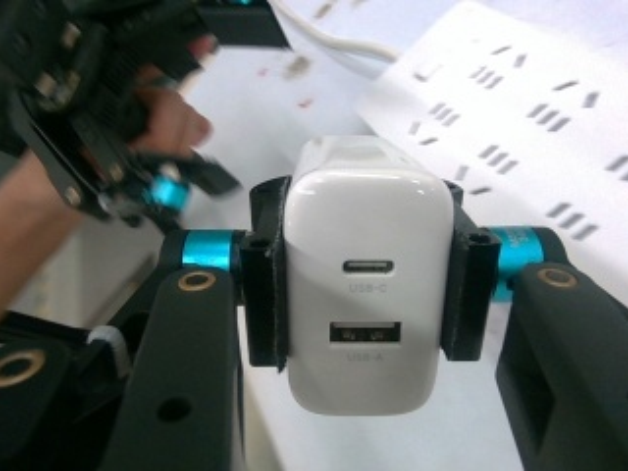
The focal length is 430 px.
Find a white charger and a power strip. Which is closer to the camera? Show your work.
White charger: pixel (367, 210), depth ~ 8.3 cm
Power strip: pixel (581, 152), depth ~ 16.0 cm
Compare the depths: 8.3 < 16.0
Closer to the camera: white charger
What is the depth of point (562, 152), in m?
0.165
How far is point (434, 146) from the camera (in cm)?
20.5
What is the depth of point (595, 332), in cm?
6.2
